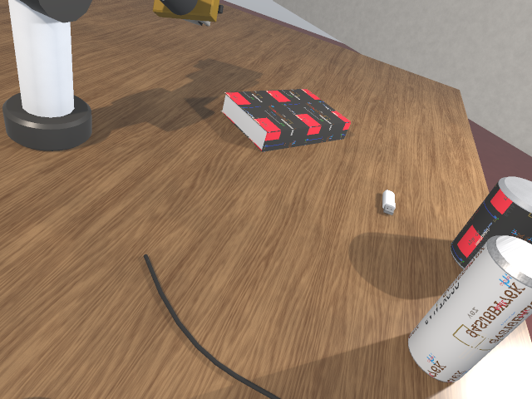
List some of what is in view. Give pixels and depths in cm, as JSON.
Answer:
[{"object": "can", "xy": [475, 310], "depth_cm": 29.3}]

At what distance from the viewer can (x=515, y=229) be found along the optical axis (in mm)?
416

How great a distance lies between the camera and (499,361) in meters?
0.377

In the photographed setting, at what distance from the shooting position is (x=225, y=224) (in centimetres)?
43.0

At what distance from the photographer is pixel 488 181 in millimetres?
2589

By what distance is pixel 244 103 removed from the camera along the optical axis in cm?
60.3

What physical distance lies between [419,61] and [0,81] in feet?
12.849

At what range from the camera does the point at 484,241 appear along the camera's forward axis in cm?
44.3

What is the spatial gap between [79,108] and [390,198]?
16.32 inches

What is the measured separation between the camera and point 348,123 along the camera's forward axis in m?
0.650

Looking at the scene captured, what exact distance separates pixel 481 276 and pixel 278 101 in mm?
437

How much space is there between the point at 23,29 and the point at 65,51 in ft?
0.134

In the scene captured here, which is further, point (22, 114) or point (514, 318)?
point (22, 114)

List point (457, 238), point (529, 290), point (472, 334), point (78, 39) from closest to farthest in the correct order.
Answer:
point (529, 290) < point (472, 334) < point (457, 238) < point (78, 39)

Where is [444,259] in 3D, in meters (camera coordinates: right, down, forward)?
(0.218, 0.074, 0.479)

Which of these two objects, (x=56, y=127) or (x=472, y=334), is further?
(x=56, y=127)

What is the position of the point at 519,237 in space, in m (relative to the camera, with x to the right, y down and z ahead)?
(0.270, 0.040, 0.418)

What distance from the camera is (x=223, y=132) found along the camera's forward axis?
1.917 ft
